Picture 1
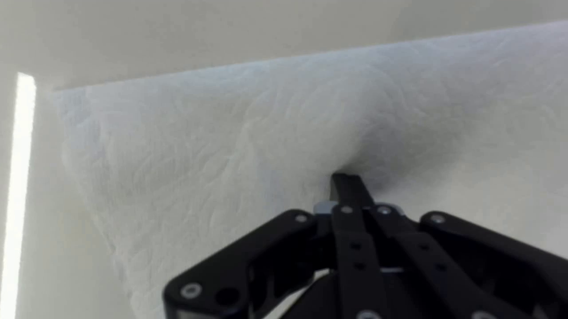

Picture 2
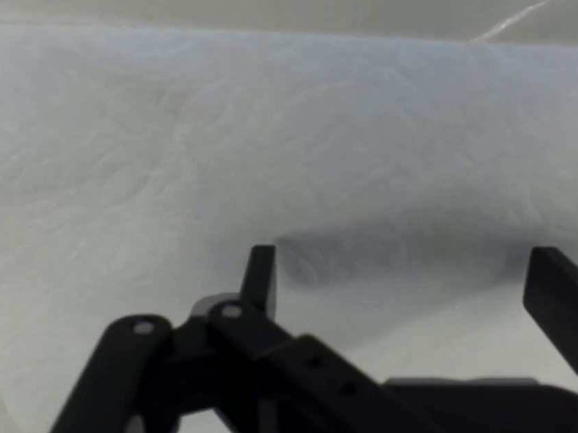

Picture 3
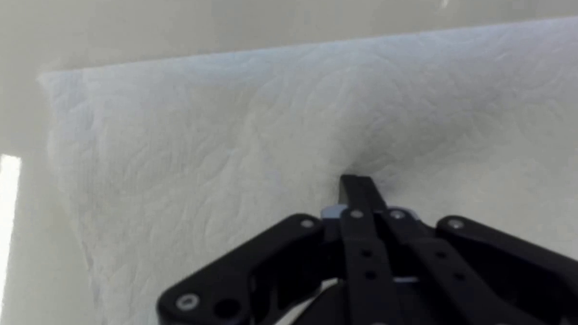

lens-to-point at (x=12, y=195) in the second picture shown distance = 6.4 inches
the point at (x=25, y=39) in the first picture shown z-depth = 5.2 inches
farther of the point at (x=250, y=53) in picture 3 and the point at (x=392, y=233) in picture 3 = the point at (x=250, y=53) in picture 3
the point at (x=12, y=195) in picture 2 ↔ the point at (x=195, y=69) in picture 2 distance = 3.0 inches
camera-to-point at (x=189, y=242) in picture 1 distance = 6.7 inches
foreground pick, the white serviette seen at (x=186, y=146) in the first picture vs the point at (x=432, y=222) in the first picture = the point at (x=432, y=222) in the first picture
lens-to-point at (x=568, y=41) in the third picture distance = 6.4 inches
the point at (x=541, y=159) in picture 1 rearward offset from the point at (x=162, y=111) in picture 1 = 0.9 inches
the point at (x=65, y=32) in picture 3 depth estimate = 5.6 inches
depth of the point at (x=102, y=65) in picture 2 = 5.5 inches
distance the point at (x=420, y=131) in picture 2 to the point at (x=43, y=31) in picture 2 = 4.2 inches
